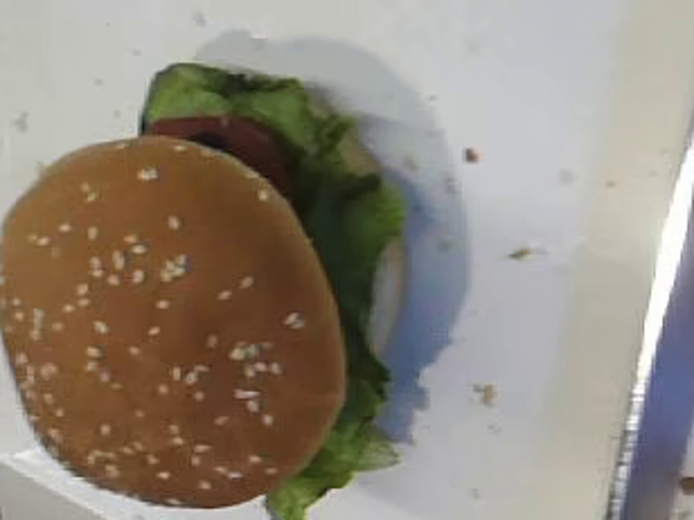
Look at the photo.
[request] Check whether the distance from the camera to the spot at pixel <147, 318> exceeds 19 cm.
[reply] yes
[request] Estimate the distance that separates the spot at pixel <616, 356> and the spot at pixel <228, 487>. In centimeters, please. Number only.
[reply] 9.5
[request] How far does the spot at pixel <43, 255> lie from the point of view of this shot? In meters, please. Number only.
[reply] 0.249
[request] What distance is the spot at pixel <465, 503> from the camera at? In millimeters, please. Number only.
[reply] 297
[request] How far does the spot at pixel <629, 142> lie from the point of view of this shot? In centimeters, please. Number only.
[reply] 24.4
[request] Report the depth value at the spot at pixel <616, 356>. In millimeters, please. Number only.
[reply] 261
